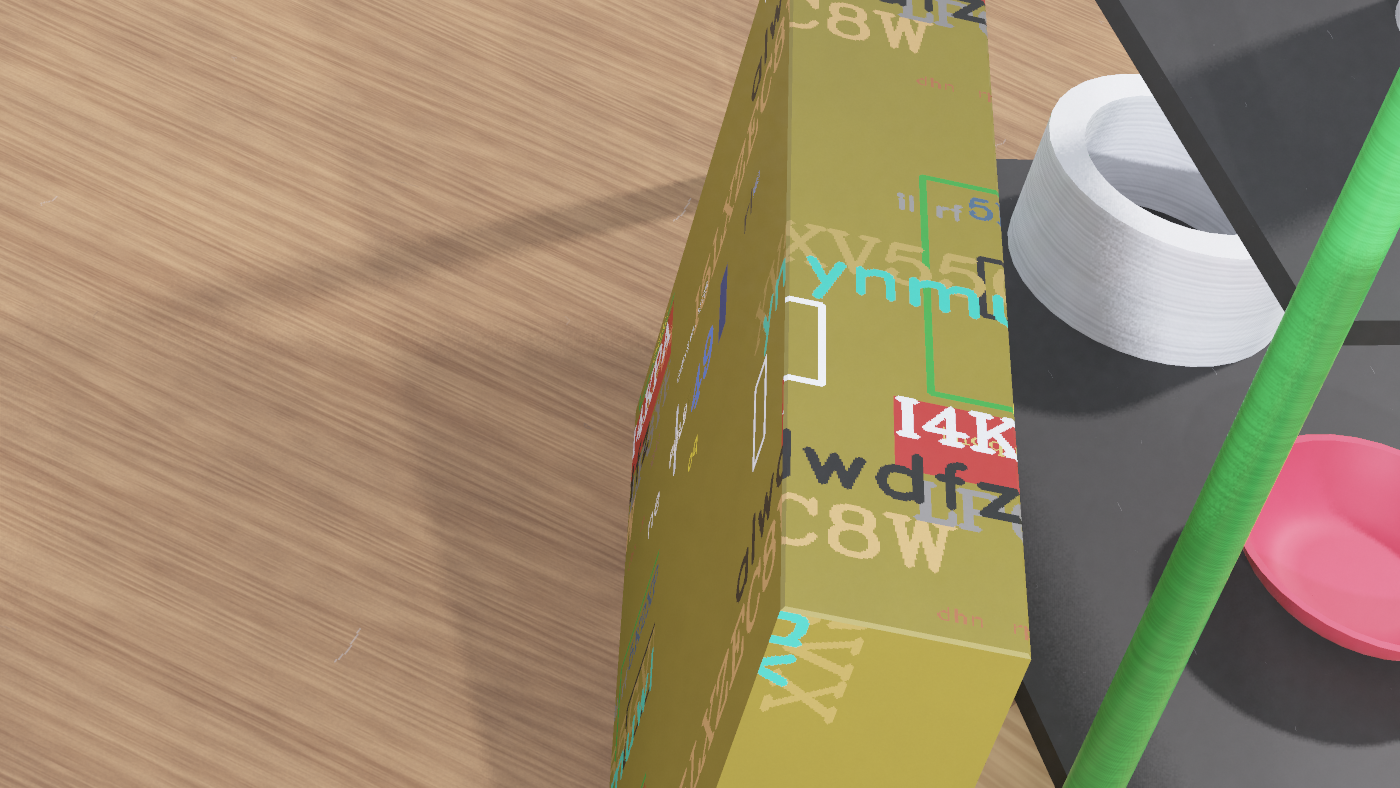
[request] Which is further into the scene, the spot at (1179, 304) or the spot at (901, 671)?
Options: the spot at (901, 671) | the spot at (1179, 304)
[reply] the spot at (1179, 304)
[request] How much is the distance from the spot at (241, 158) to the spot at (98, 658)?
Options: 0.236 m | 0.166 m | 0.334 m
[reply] 0.236 m
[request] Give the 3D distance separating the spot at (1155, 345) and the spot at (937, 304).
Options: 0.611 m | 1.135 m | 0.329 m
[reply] 0.329 m
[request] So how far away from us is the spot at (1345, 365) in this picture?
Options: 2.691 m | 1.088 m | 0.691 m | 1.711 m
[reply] 1.088 m
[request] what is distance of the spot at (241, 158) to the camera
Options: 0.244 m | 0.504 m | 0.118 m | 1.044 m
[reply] 1.044 m
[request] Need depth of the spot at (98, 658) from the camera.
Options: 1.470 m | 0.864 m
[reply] 0.864 m
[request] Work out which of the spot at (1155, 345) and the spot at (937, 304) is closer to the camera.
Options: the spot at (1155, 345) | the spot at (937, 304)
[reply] the spot at (937, 304)
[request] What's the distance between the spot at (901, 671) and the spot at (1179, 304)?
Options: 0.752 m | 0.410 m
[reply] 0.410 m
